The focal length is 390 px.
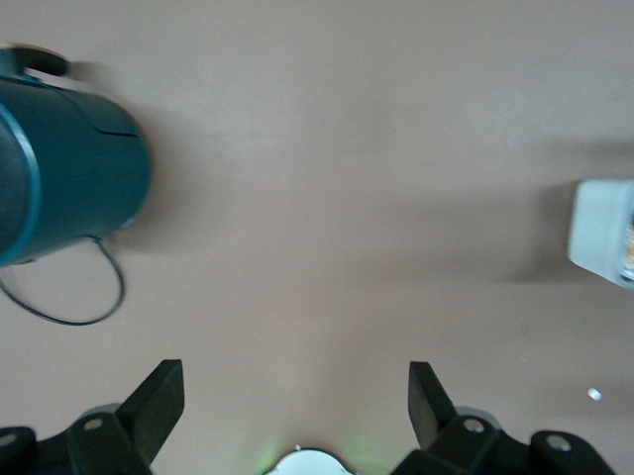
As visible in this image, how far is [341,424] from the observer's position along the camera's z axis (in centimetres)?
71.9

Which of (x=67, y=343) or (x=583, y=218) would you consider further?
(x=67, y=343)

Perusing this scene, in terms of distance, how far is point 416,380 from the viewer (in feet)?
0.458

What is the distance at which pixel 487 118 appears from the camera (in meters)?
0.602

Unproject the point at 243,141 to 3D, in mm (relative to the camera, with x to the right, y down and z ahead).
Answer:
(-124, -163, 618)

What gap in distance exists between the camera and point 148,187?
2.081 feet

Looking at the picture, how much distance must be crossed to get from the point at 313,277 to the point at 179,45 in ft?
1.400

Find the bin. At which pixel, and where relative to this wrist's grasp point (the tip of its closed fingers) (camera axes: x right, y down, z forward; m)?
(603, 233), offset (0.419, -0.075, 0.383)

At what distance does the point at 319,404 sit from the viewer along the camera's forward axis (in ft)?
2.333

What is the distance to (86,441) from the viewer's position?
0.322 feet

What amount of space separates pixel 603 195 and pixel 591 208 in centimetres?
2.9

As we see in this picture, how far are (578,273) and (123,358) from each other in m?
0.820

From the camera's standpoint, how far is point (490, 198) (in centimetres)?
62.8

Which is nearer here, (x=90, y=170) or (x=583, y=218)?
(x=90, y=170)

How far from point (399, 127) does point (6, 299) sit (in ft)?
2.456

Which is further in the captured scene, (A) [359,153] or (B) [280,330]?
(B) [280,330]

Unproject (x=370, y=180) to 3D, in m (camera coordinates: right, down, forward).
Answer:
(0.083, -0.100, 0.626)

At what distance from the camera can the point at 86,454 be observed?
9.2cm
